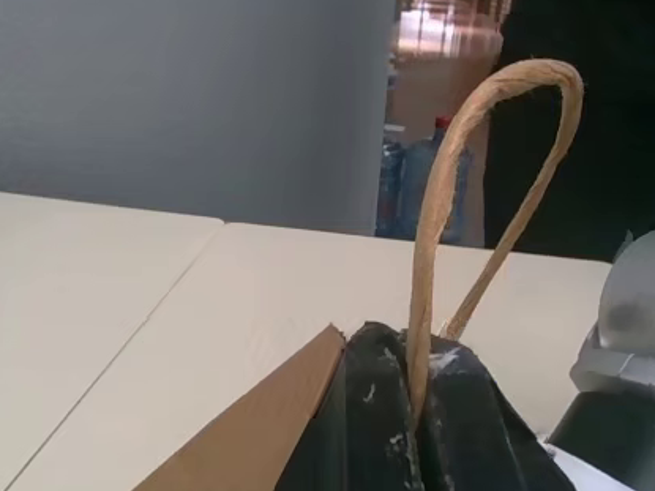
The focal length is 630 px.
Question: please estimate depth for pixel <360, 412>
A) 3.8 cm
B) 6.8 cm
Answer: B)

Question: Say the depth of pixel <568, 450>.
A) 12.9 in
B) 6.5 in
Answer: B)

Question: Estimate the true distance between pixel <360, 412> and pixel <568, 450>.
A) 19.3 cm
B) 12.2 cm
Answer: B)

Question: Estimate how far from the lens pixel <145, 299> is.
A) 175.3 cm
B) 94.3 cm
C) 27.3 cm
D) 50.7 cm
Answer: D)

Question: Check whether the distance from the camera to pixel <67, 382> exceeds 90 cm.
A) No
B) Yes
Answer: A)

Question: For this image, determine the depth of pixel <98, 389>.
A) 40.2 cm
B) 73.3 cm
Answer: A)

